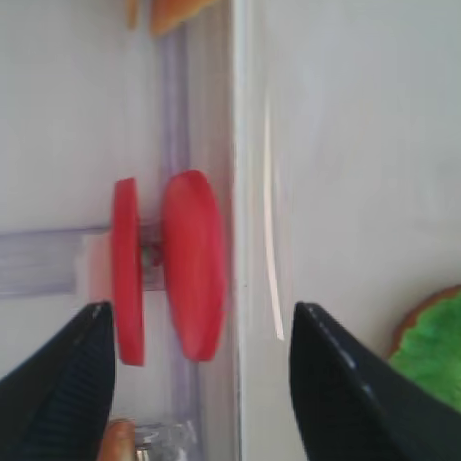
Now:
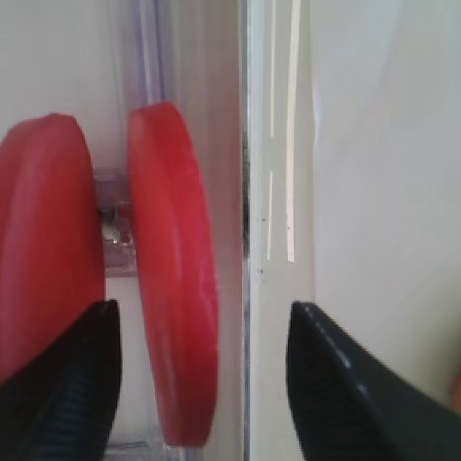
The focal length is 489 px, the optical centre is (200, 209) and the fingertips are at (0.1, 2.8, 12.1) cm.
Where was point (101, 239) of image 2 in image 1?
[141, 265]
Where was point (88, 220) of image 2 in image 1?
[135, 252]
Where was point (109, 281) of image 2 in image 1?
[144, 294]
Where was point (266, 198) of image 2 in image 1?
[249, 236]
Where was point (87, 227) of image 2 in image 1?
[135, 256]
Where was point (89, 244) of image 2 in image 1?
[135, 268]
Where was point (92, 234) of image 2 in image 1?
[137, 261]
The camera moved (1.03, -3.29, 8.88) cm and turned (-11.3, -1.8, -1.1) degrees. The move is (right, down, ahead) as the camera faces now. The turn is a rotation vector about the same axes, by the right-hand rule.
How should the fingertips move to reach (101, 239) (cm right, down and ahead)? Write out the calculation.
Same point in image 1: (141, 265)
Lens distortion: small
With the camera's turn undone = (141, 265) rotated by (11.3, 1.8, 1.1) degrees = (157, 167)
Shift in y = 167 − 239 = -72 px
Pixels from centre = 167 − 209 = -42 px
Depth = (focal length × move down − pixels from centre × move ahead) ÷ shift = (489 × (-3.29) − (-42) × 8.88) ÷ (-72) = (-1608.81 − (-372.96)) ÷ (-72) = -1235.85 ÷ (-72) = 17.2 cm
Right of the camera = (x − centre x) × depth ÷ focal length = (101 − 200) × 17.2 ÷ 489 = -3.5 cm
Down from the camera = (y − centre y) × depth ÷ focal length = (239 − 209) × 17.2 ÷ 489 = 1.1 cm
From the fingertips = (right, down, depth) − fingertips = (-3.5, 1.1, 17.2) − (0.1, 2.8, 12.1) = (-3.6, -1.7, 5.1) cm
Would the fingertips close on that exact spot? no
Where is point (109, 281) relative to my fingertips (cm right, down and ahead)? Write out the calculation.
Same point in image 1: (144, 294)
Lens distortion: small
With the camera's turn undone = (144, 294) rotated by (11.3, 1.8, 1.1) degrees = (160, 196)
Shift in y = 196 − 281 = -85 px
Pixels from centre = 196 − 209 = -13 px
Depth = (focal length × move down − pixels from centre × move ahead) ÷ shift = (489 × (-3.29) − (-13) × 8.88) ÷ (-85) = (-1608.81 − (-115.44)) ÷ (-85) = -1493.37 ÷ (-85) = 17.6 cm
Right of the camera = (x − centre x) × depth ÷ focal length = (109 − 200) × 17.6 ÷ 489 = -3.3 cm
Down from the camera = (y − centre y) × depth ÷ focal length = (281 − 209) × 17.6 ÷ 489 = 2.6 cm
From the fingertips = (right, down, depth) − fingertips = (-3.3, 2.6, 17.6) − (0.1, 2.8, 12.1) = (-3.4, -0.2, 5.5) cm
Would the fingertips close on that exact spot? no
